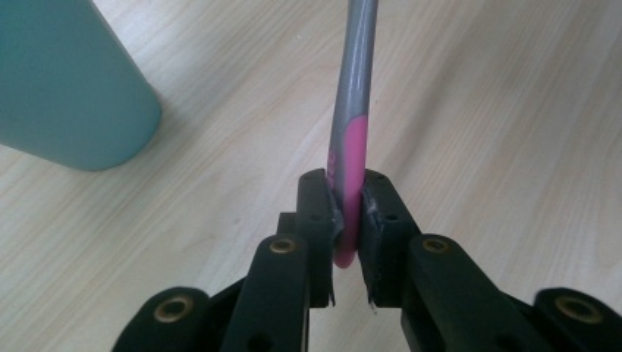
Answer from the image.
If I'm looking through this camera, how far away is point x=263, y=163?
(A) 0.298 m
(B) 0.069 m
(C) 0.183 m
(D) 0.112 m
C
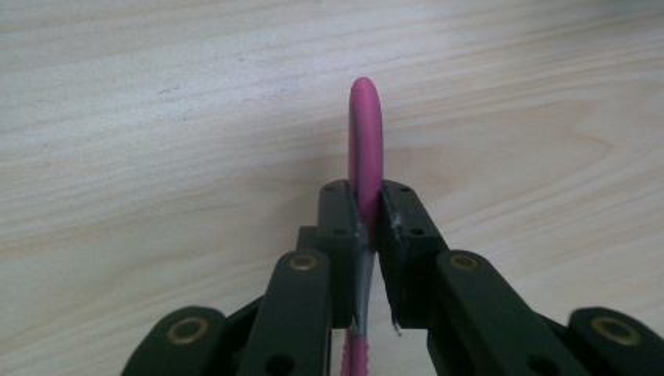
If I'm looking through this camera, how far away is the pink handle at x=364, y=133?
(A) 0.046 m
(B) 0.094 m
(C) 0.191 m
B
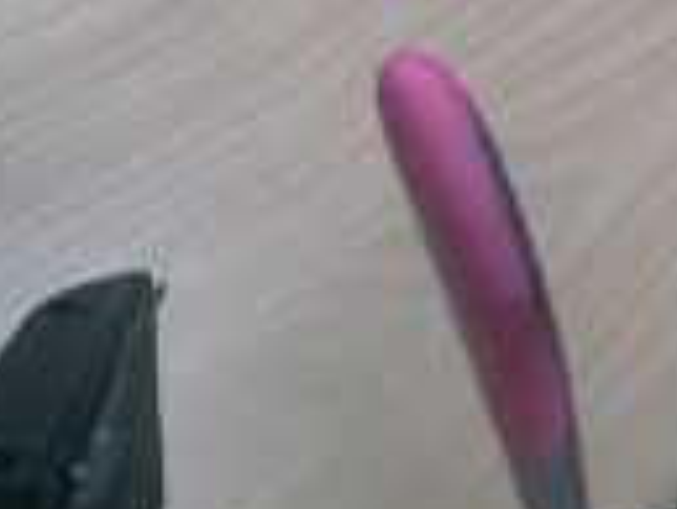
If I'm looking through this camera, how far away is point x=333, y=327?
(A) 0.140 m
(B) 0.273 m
B
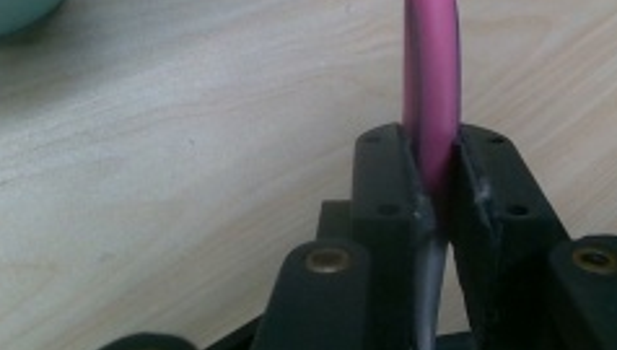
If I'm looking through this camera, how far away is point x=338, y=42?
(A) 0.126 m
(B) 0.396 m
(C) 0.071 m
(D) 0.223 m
D
